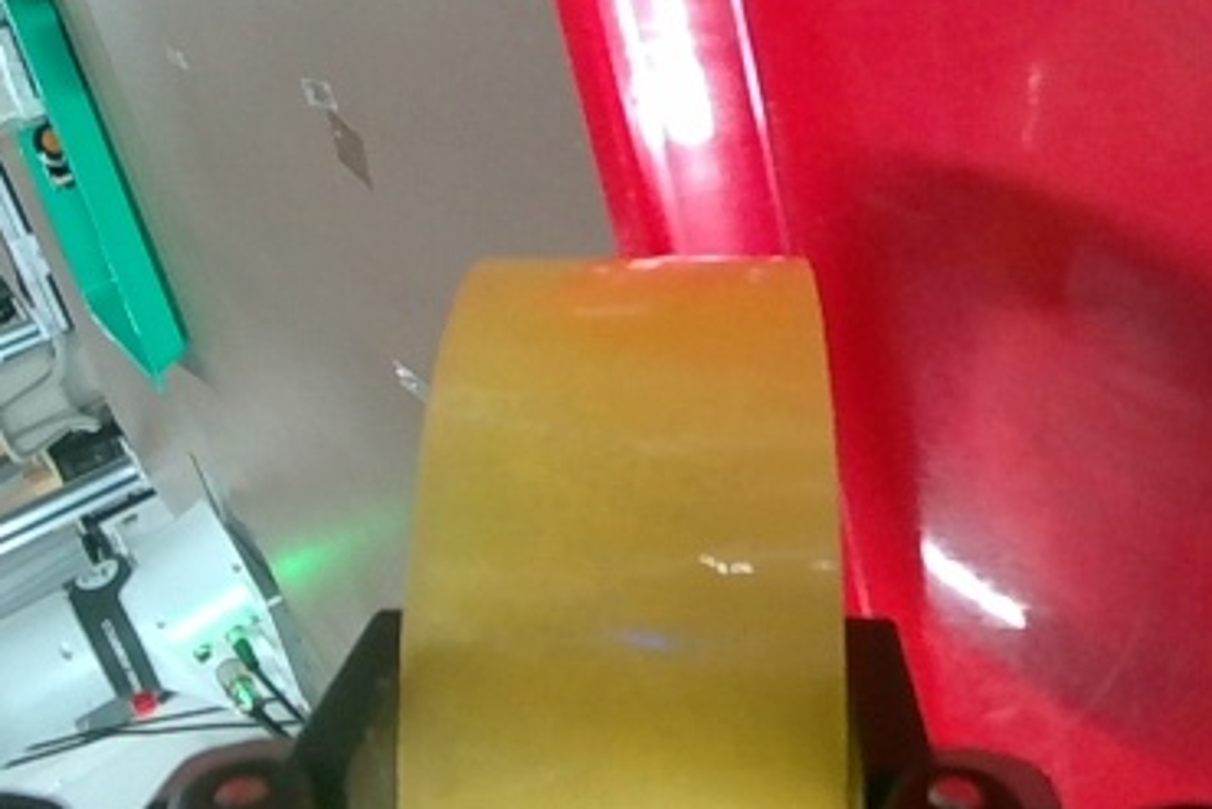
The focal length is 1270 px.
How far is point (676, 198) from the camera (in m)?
0.257
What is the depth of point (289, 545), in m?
0.974
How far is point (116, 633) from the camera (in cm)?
117.2
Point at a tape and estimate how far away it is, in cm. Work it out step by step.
Pixel: (620, 712)
Opposite edges: (404, 632), (840, 632)
Size in pixels = 840 - 404 = 436 px
Real size ≈ 4.9 cm
Depth = focal length * real size / size in pixels = 1270 * 4.9 / 436 = 14.3 cm
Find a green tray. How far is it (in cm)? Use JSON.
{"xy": [132, 276], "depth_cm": 96.4}
